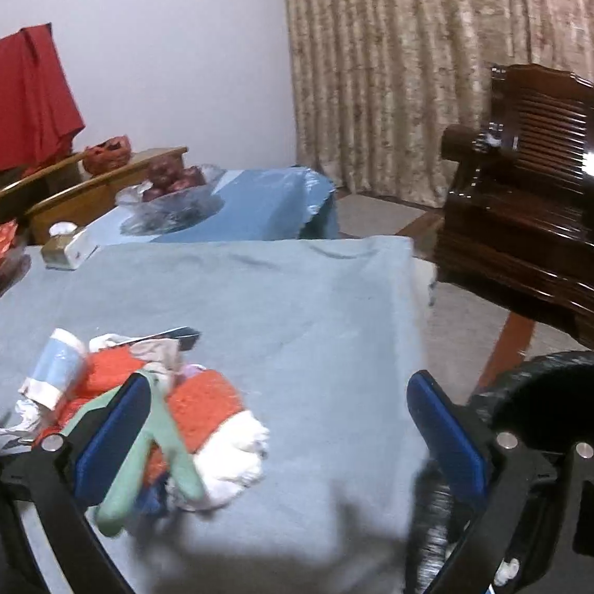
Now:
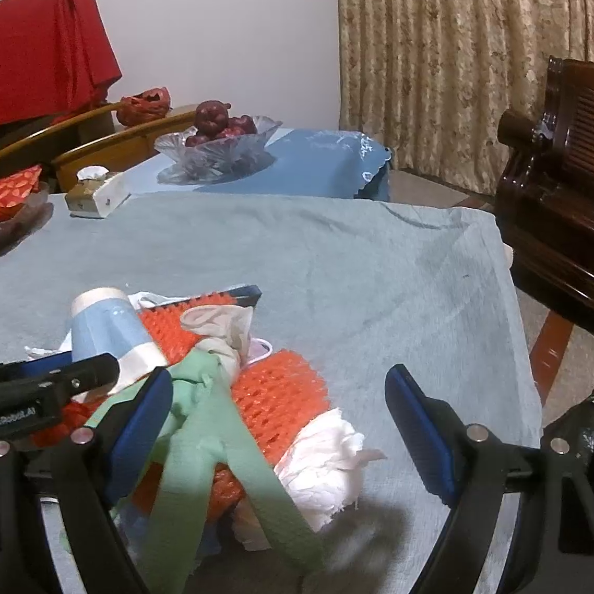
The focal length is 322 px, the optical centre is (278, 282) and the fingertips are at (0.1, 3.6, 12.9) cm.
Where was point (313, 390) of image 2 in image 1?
[230, 397]
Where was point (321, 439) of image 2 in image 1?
[233, 432]
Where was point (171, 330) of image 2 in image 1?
[125, 363]
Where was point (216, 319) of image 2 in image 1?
[155, 348]
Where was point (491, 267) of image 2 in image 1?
[390, 287]
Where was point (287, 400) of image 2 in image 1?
[208, 405]
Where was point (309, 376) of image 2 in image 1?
[227, 387]
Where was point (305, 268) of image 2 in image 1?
[236, 303]
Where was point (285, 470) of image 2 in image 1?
[201, 453]
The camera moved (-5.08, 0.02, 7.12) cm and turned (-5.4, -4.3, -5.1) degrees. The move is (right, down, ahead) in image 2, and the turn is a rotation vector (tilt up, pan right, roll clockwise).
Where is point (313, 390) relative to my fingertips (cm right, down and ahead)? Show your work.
In image 1: (230, 397)
Lens distortion: too large to triangulate
Depth by eye ≈ 18.0 cm
Right of the camera ≈ 2.1 cm
Down from the camera ≈ 6.3 cm
From the fingertips = (right, down, depth) - fingertips = (2.1, 6.3, 18.0) - (0.1, 3.6, 12.9) = (2.0, 2.7, 5.1) cm
Between the fingers? no
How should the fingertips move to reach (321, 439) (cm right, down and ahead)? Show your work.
In image 1: (233, 432)
Lens distortion: too large to triangulate
Depth by eye ≈ 15.7 cm
Right of the camera ≈ 2.3 cm
Down from the camera ≈ 8.4 cm
From the fingertips = (right, down, depth) - fingertips = (2.3, 8.4, 15.7) - (0.1, 3.6, 12.9) = (2.2, 4.8, 2.8) cm
Between the fingers? no
